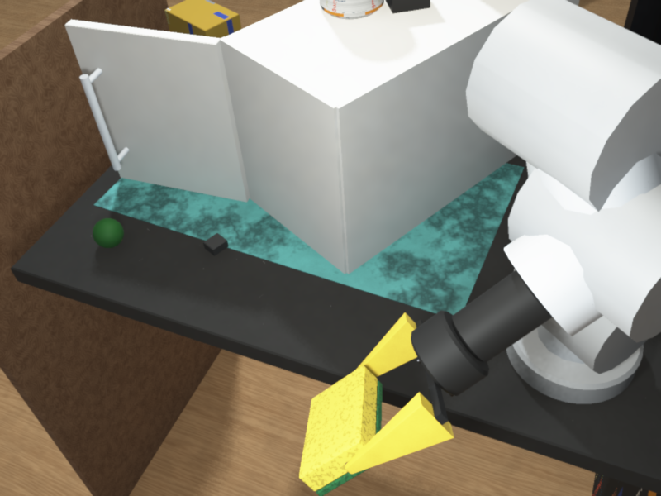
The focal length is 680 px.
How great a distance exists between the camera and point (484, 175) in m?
0.95

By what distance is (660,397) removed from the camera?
0.70 meters

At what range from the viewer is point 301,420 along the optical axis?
1750mm

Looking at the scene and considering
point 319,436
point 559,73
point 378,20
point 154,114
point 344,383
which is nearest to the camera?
point 559,73

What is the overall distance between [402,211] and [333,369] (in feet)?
0.74

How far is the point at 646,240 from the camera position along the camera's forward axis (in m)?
0.42

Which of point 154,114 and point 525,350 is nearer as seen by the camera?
point 525,350

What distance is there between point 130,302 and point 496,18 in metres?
0.55

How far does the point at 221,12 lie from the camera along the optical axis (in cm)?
102.2

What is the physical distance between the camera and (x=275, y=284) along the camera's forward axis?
0.84 metres

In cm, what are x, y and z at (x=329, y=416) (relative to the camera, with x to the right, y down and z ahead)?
(-0.1, 13.8, 55.7)

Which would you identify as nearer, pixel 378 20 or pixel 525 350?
pixel 525 350

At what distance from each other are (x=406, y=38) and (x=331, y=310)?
0.32 metres

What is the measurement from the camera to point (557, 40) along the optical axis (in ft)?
1.41

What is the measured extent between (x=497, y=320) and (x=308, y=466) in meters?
0.18

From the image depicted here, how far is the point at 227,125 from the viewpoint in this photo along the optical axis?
857mm

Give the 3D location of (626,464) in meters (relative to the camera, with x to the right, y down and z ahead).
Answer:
(0.287, 0.209, 0.656)

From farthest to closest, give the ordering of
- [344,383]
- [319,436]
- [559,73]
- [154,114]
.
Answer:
[154,114], [344,383], [319,436], [559,73]

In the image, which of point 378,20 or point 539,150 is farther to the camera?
point 378,20

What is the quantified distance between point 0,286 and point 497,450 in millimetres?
1185

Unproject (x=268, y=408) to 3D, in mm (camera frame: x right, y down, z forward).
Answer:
(-164, 423, 1780)

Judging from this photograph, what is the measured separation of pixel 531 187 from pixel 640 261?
0.09 m

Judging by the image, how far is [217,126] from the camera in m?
0.86
